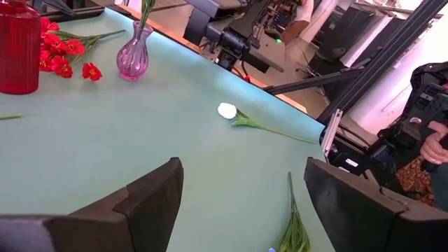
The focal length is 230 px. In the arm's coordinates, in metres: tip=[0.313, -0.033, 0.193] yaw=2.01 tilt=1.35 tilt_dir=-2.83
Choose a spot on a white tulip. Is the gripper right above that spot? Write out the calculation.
White tulip: pixel (226, 108)
Spot straight below the gripper: below the picture
Offset right in the picture ≈ 0.082 m
Offset up in the picture ≈ 0.388 m
Picture right, in the arm's axes = (cos(yaw), sin(yaw)) = (cos(2.01), sin(2.01)) = (-0.425, 0.905)
Picture up, in the arm's axes = (-sin(yaw), cos(yaw)) = (-0.905, -0.425)
Move = offset right × picture right + offset up × picture up = 0.082 × (-0.425, 0.905) + 0.388 × (-0.905, -0.425) = (-0.386, -0.091) m
Goal = tip + move = (0.313, -0.033) + (-0.386, -0.091) = (-0.073, -0.124) m
Length of the move = √((-0.386)² + (-0.091)²) = 0.397 m
Lined up (within 0.02 m)? 0.397 ≥ 0.02, so no
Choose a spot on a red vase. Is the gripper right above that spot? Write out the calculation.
Red vase: pixel (19, 17)
Spot straight below the gripper: below the picture
Offset right in the picture ≈ -0.237 m
Offset up in the picture ≈ 0.210 m
Picture right, in the arm's axes = (cos(yaw), sin(yaw)) = (cos(2.01), sin(2.01)) = (-0.425, 0.905)
Picture up, in the arm's axes = (-sin(yaw), cos(yaw)) = (-0.905, -0.425)
Move = offset right × picture right + offset up × picture up = -0.237 × (-0.425, 0.905) + 0.210 × (-0.905, -0.425) = (-0.089, -0.304) m
Goal = tip + move = (0.313, -0.033) + (-0.089, -0.304) = (0.224, -0.337) m
Length of the move = √((-0.089)² + (-0.304)²) = 0.317 m
Lined up (within 0.02 m)? 0.317 ≥ 0.02, so no
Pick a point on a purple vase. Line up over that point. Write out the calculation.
Purple vase: pixel (133, 61)
Spot straight below the gripper: below the picture
Offset right in the picture ≈ -0.137 m
Offset up in the picture ≈ 0.358 m
Picture right, in the arm's axes = (cos(yaw), sin(yaw)) = (cos(2.01), sin(2.01)) = (-0.425, 0.905)
Picture up, in the arm's axes = (-sin(yaw), cos(yaw)) = (-0.905, -0.425)
Move = offset right × picture right + offset up × picture up = -0.137 × (-0.425, 0.905) + 0.358 × (-0.905, -0.425) = (-0.266, -0.276) m
Goal = tip + move = (0.313, -0.033) + (-0.266, -0.276) = (0.047, -0.309) m
Length of the move = √((-0.266)² + (-0.276)²) = 0.383 m
Lined up already (within 0.02 m)? 0.383 ≥ 0.02, so no
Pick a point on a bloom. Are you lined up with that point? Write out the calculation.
Bloom: pixel (75, 46)
Spot straight below the gripper: below the picture
Offset right in the picture ≈ -0.233 m
Offset up in the picture ≈ 0.336 m
Picture right, in the arm's axes = (cos(yaw), sin(yaw)) = (cos(2.01), sin(2.01)) = (-0.425, 0.905)
Picture up, in the arm's axes = (-sin(yaw), cos(yaw)) = (-0.905, -0.425)
Move = offset right × picture right + offset up × picture up = -0.233 × (-0.425, 0.905) + 0.336 × (-0.905, -0.425) = (-0.205, -0.354) m
Goal = tip + move = (0.313, -0.033) + (-0.205, -0.354) = (0.108, -0.387) m
Length of the move = √((-0.205)² + (-0.354)²) = 0.409 m
Lined up (within 0.02 m)? 0.409 ≥ 0.02, so no
